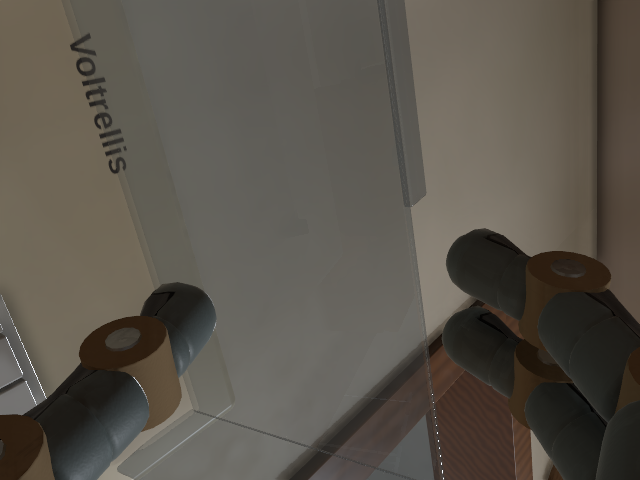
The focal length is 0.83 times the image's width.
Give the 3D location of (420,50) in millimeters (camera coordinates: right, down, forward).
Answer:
(92, -174, 491)

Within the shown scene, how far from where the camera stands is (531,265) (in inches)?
3.72

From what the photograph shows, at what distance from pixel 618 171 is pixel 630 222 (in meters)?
0.092

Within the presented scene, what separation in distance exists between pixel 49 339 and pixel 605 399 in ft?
0.630

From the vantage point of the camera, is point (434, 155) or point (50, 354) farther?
point (434, 155)

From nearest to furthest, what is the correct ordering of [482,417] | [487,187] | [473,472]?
1. [487,187]
2. [482,417]
3. [473,472]

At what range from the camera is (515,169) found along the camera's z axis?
26.44 inches

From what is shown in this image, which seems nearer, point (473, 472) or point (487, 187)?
point (487, 187)

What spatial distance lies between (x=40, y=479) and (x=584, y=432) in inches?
3.24

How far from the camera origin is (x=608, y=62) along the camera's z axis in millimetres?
841

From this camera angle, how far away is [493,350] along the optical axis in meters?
0.108

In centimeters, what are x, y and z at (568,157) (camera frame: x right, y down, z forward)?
(37.4, -12.4, 80.5)

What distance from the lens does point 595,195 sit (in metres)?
0.923

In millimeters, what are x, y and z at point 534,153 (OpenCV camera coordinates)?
(285, -115, 710)

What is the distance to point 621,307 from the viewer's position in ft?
0.279

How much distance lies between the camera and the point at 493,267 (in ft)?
0.327

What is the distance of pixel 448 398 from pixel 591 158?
0.461 meters

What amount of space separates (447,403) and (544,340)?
760mm

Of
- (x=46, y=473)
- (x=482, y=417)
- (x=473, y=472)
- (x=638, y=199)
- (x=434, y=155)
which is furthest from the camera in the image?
(x=638, y=199)

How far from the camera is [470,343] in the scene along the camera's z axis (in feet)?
0.365

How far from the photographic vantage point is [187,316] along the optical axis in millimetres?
107

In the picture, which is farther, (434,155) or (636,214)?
(636,214)
